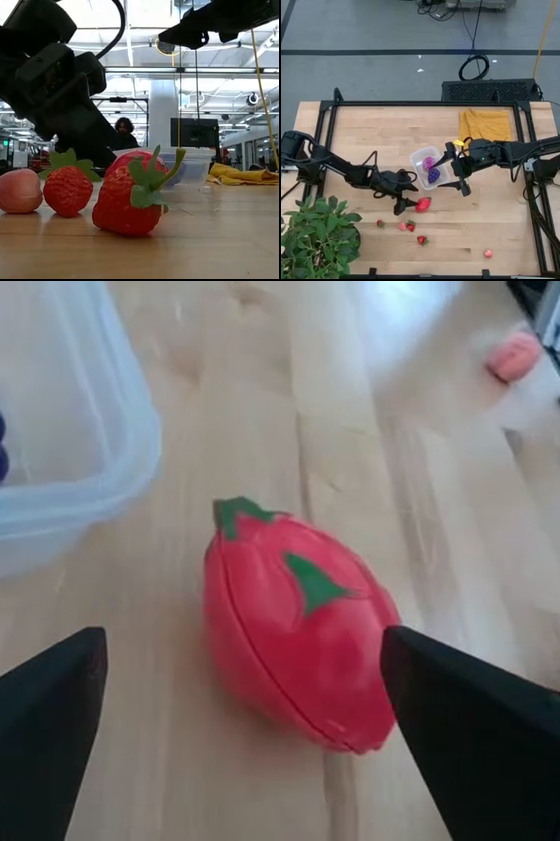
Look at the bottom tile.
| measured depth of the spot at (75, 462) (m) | 0.166 |
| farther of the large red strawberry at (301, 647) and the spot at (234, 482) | spot at (234, 482) |
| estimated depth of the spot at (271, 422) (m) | 0.228 |
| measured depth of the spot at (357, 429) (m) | 0.256 |
